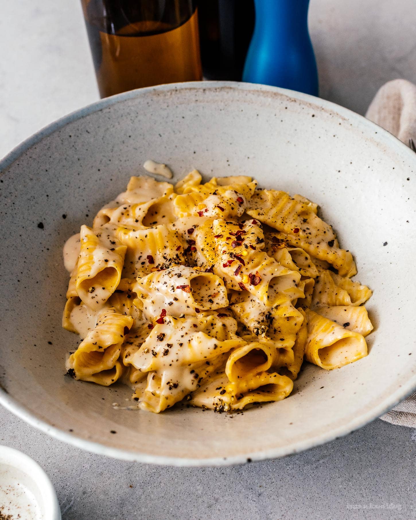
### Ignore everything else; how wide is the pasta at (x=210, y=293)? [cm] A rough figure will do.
17 centimetres

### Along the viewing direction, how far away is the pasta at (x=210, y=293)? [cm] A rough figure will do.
43 centimetres

